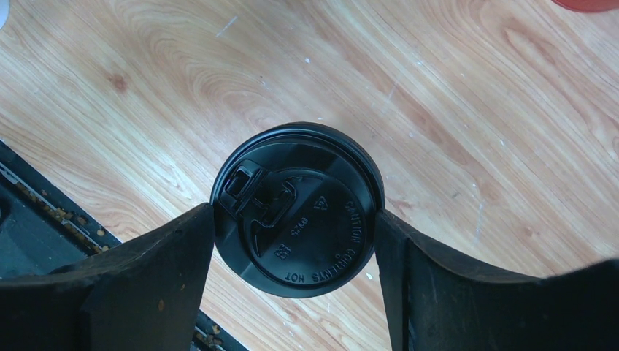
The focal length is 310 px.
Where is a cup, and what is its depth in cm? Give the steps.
Position in the image: (295, 212)
Opposite edges: (275, 294), (314, 124)
Size in the image = √((314 − 275)² + (294 − 124)²) = 174 px
Actual size ≈ 8.4 cm
Depth = focal length × actual size / size in the image = 310 × 8.4 / 174 = 15.0 cm
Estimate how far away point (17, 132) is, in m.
0.279
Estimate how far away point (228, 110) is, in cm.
26.4
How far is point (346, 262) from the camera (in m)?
0.147
